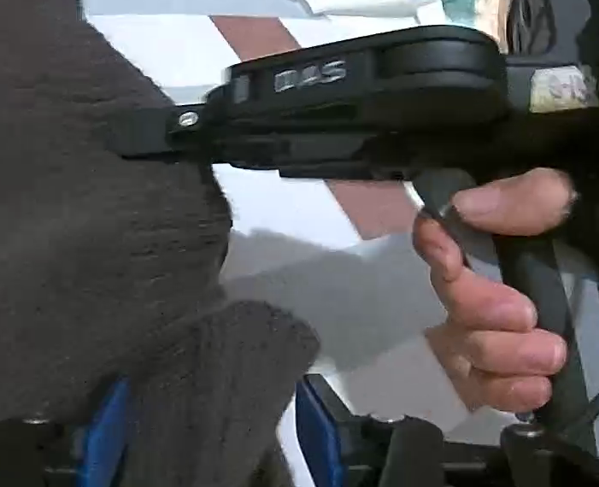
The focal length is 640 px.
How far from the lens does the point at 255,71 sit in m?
0.19

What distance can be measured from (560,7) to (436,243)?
0.09m

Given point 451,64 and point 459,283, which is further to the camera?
point 459,283

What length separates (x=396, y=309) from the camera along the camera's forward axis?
0.36m

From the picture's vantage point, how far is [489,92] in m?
0.17

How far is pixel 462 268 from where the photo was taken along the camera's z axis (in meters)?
0.22

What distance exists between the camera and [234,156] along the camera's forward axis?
0.21 metres

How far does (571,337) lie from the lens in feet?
0.66

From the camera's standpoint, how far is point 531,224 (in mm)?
200

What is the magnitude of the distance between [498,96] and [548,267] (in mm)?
64

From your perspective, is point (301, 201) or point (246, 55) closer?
point (301, 201)

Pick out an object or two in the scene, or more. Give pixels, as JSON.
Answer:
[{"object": "checked sheet", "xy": [284, 38]}]

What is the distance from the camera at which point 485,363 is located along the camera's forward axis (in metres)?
0.21

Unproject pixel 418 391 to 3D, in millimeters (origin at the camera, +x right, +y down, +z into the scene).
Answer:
(66, 79, 337)

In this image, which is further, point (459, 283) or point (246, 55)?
point (246, 55)

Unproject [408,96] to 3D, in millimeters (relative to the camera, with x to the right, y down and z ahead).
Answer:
(31, -41, 174)

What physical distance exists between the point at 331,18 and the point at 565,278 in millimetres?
389

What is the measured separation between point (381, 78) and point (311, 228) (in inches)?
7.71
